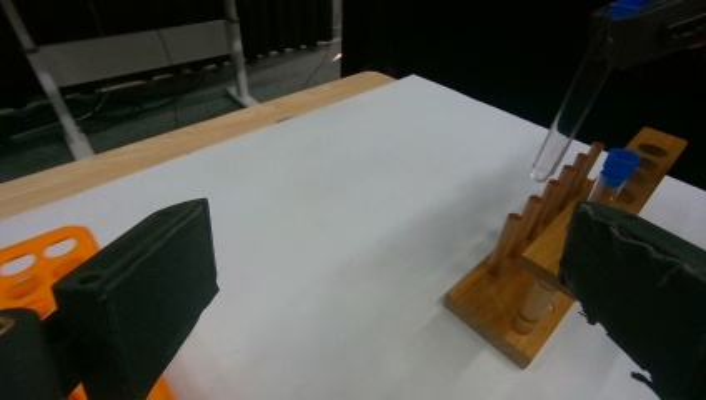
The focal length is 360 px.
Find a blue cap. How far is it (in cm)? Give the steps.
Pixel: (621, 162)
Opposite edges: (609, 186), (627, 150)
Apparent size = √((627 − 609)² + (186 − 150)²) = 40 px
Actual size ≈ 2.3 cm
Distance = focal length × actual size / apparent size = 360 × 2.3 / 40 = 20.7 cm
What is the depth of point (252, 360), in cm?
23.4
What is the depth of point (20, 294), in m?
0.208
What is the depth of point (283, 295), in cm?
27.3
